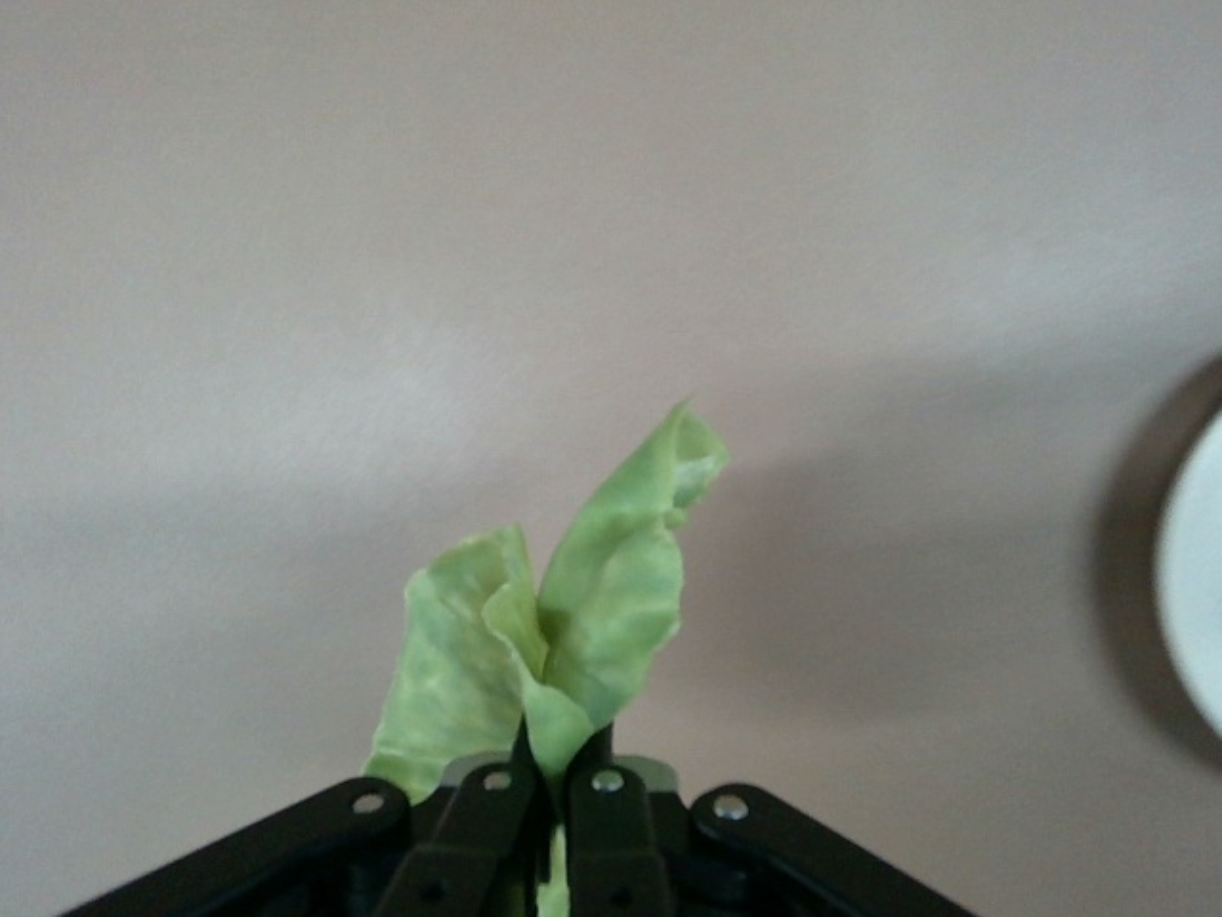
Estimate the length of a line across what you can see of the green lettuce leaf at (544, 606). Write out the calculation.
Physical size ≈ 4.6 cm
Endpoints: (470, 537), (636, 692)
Size in pixels = √((636 - 470)² + (692 - 537)²) = 227 px
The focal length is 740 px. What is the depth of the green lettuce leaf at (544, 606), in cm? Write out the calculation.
Distance from the camera = focal length · physical size / size in pixels = 740 · 4.6 / 227 = 15.0 cm
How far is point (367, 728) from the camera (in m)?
0.336
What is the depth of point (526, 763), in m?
0.126
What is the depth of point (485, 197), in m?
0.308
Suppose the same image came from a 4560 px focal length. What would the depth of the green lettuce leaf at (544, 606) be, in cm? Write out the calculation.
Distance from the camera = focal length · physical size / size in pixels = 4560 · 4.6 / 227 = 92.4 cm
